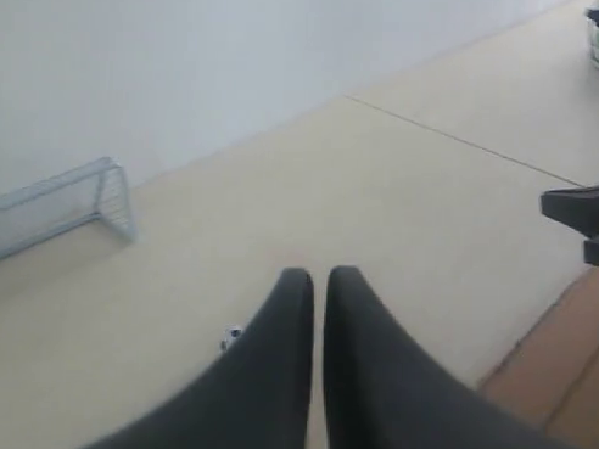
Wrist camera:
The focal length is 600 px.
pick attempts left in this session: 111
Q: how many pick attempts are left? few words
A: 111 pick attempts
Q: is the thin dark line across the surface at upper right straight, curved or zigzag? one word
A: straight
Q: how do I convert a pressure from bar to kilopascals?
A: Multiply the value in bar by 100 to get kilopascals.
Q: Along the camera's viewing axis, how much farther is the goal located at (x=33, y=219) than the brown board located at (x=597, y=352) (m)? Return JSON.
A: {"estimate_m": 0.191}
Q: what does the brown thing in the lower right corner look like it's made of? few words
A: wood or maybe cardboard
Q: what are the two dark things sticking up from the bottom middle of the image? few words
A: the gripper's fingers
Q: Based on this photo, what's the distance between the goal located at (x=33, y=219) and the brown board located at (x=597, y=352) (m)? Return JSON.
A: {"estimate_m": 0.692}
